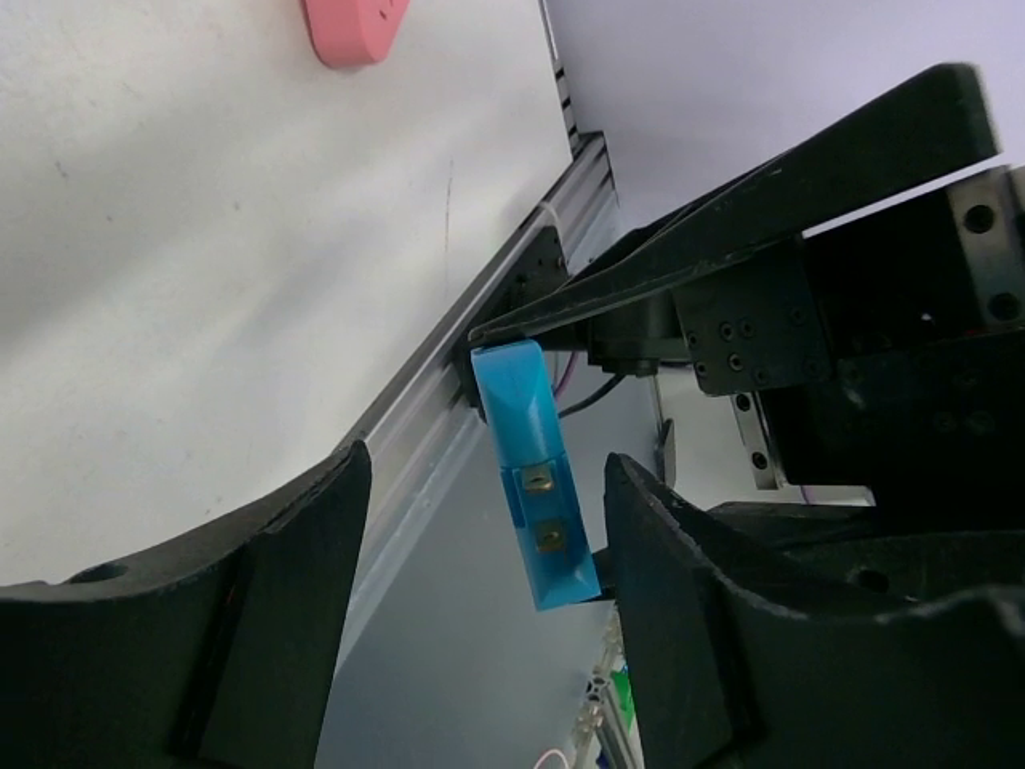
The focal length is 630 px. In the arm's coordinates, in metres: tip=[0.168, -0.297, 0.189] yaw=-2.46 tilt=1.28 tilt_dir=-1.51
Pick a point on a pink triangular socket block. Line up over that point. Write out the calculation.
Pink triangular socket block: at (354, 32)
Spot straight below the gripper: (485, 463)
Offset right in the picture ≈ 0.104 m (measured parallel to the ground, though from here the point appears left of the landing spot)
Offset up in the picture ≈ 0.196 m
Picture right, in the arm's axes = (cos(yaw), sin(yaw)) = (cos(-2.46), sin(-2.46)) = (-0.777, -0.630)
Picture up, in the arm's axes = (-sin(yaw), cos(yaw)) = (0.630, -0.777)
Move = offset right × picture right + offset up × picture up = 0.104 × (-0.777, -0.630) + 0.196 × (0.630, -0.777) = (0.043, -0.218) m
New position = tip + move = (0.168, -0.297) + (0.043, -0.218) = (0.211, -0.515) m
Distance to move = √(0.043² + (-0.218)²) = 0.222 m
Lined up before moving (within 0.02 m)? 0.222 ≥ 0.02, so no
